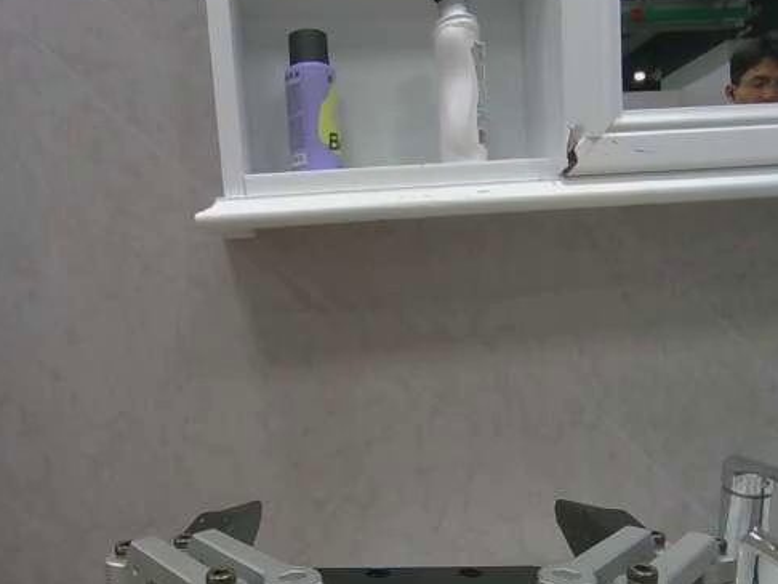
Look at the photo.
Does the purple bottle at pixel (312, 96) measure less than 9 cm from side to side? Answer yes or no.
yes
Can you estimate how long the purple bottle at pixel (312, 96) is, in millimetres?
Around 115 mm, longest side.
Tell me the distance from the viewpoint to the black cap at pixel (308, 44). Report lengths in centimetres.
Depth: 51.5 cm.
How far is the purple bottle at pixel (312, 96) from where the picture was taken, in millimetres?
514 mm from the camera.
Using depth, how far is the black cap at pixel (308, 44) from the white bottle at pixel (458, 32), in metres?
About 0.124 m apart.
